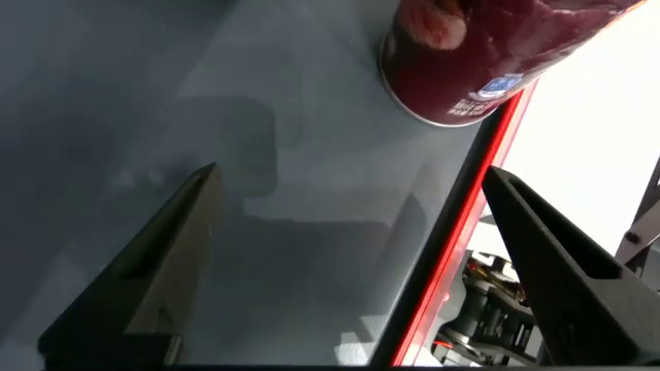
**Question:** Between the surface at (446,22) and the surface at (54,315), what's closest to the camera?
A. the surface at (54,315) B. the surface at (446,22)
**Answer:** B

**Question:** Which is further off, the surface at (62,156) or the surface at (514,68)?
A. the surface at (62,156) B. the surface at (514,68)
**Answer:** A

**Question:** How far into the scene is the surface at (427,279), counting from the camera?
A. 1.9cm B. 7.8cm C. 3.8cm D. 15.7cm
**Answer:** D

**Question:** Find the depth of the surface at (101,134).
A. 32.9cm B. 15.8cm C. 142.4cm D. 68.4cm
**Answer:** B

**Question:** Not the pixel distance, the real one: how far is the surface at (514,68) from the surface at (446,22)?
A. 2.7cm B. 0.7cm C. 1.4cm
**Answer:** A

